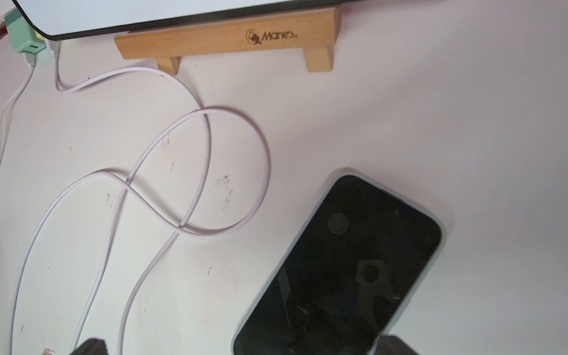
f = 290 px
What's the depth to the spot at pixel (456, 142) in centimetres?
Answer: about 21.1 centimetres
Estimate the distance from the camera to the spot at pixel (197, 278). In centimetres, please.
Answer: about 22.6 centimetres
Would the spot at pixel (14, 168) be more than 59 centimetres from the camera in this shot? (yes/no)
Answer: no
Judge whether the spot at pixel (539, 83) lies more than 9 centimetres away from the camera. (yes/no)
Answer: yes
Which of these is closer to the viewer: the spot at pixel (416, 249) or the spot at pixel (153, 109)?
Answer: the spot at pixel (416, 249)
Say the depth of the spot at pixel (488, 267). In centimetres, please.
Answer: about 18.7 centimetres
